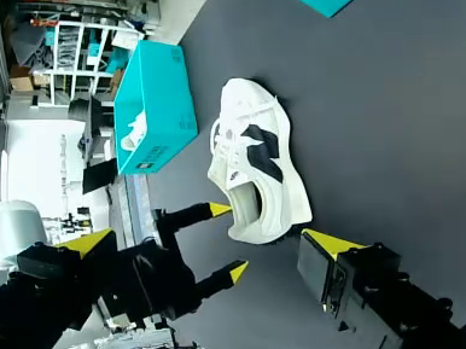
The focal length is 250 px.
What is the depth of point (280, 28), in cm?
40.7
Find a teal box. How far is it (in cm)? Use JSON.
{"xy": [155, 85], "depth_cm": 64.0}
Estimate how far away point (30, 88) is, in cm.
400.4
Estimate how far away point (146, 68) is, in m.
0.647
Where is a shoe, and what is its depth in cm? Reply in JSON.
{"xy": [254, 170], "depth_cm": 35.2}
